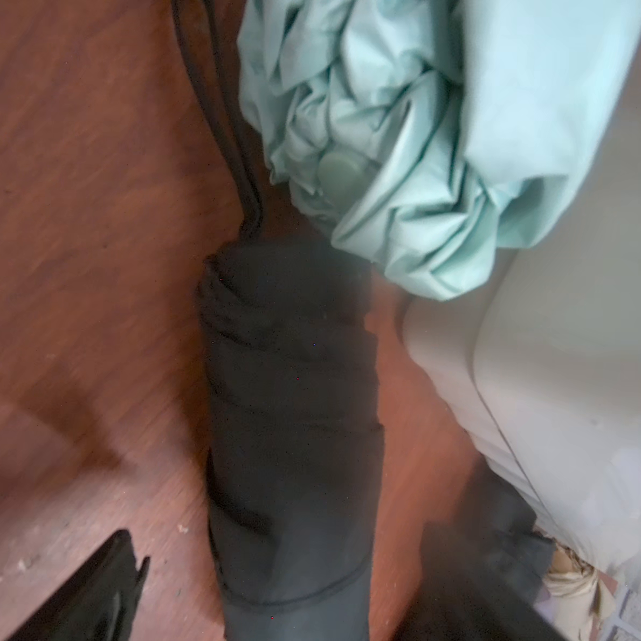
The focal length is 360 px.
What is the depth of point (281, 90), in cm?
8.8
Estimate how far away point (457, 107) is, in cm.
7.5
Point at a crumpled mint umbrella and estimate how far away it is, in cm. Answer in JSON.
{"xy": [420, 141], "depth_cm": 7.7}
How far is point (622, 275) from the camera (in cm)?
10.5
